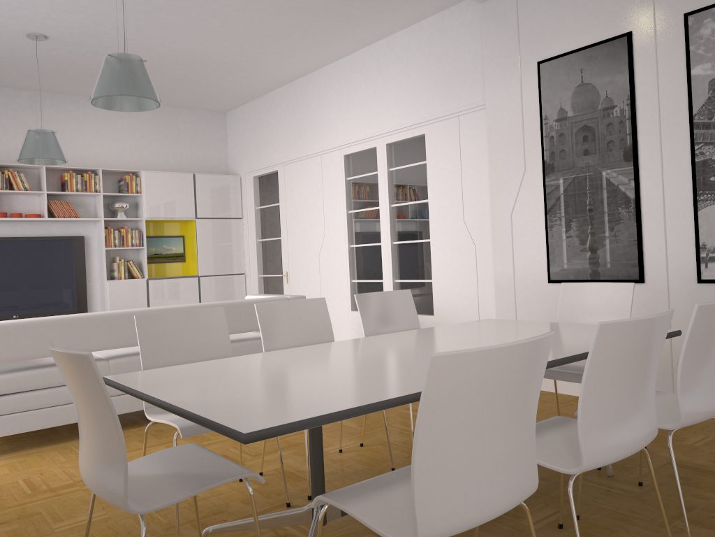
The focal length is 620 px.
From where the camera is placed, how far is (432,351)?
2750 mm

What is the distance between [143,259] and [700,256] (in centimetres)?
679

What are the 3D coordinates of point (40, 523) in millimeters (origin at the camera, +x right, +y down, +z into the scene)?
(-1462, 1235, 2858)

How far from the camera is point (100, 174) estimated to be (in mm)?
8068

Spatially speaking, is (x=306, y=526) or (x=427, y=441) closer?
(x=427, y=441)

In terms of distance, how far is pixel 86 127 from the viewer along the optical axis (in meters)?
8.33

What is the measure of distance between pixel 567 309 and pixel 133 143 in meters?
6.87

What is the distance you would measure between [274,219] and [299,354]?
6.76 meters

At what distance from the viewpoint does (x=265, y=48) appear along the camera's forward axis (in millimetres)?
6806

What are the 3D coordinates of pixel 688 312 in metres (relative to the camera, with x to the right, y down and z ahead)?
(2.21, 0.38, 4.13)

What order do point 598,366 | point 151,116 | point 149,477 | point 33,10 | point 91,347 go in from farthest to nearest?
point 151,116 > point 33,10 > point 91,347 > point 149,477 > point 598,366

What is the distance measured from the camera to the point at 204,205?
893 centimetres

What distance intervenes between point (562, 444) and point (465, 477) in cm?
78

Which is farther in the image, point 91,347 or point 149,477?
point 91,347

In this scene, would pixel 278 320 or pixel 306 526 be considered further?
pixel 278 320

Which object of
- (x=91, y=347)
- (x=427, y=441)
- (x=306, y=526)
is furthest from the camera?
(x=91, y=347)

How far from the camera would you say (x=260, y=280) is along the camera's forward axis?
9031mm

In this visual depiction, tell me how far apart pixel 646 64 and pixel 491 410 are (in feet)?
11.9

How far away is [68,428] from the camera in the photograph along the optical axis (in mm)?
4579

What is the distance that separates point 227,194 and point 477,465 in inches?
317

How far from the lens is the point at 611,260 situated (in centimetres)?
453

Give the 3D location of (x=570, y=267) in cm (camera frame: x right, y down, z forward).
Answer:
(165, 9, 480)

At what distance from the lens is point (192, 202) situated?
347 inches
